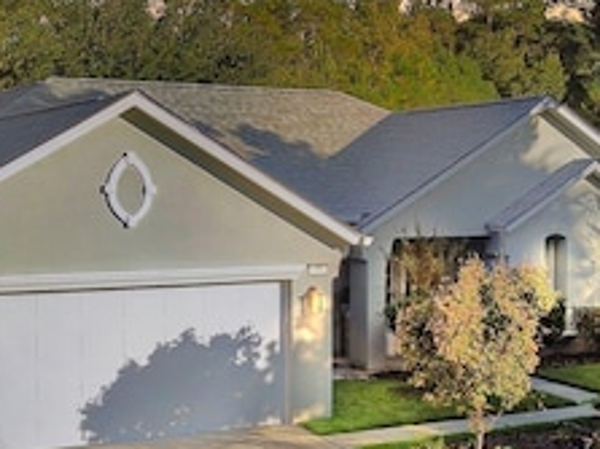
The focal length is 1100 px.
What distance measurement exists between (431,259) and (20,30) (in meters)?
25.2

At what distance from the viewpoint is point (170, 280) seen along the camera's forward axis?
14.8m

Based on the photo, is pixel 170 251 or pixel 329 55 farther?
pixel 329 55

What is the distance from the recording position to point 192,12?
44.9 metres

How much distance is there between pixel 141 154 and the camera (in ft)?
48.3

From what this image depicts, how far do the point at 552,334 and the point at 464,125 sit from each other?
477 cm

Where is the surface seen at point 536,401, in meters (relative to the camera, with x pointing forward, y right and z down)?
(16.71, 3.66, 2.74)

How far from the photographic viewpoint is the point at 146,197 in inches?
576

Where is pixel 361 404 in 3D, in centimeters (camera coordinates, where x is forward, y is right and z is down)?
(1692, 97, 279)

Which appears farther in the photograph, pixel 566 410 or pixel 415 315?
pixel 566 410

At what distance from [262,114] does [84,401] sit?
12180 millimetres

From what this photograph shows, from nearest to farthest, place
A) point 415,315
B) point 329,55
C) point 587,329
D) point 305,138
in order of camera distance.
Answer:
point 415,315 < point 587,329 < point 305,138 < point 329,55

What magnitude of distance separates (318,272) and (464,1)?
45129 millimetres

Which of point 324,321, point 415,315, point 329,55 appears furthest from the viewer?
point 329,55

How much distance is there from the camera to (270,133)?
962 inches

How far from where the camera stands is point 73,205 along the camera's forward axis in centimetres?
1437

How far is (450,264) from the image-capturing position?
2028 cm

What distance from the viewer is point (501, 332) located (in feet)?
41.9

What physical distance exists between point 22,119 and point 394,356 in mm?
7670

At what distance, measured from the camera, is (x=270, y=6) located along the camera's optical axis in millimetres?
50422

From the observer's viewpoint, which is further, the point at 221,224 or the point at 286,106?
the point at 286,106

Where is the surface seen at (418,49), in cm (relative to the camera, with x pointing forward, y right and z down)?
(5039, 545, -799)

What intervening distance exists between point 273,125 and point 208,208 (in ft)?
33.1
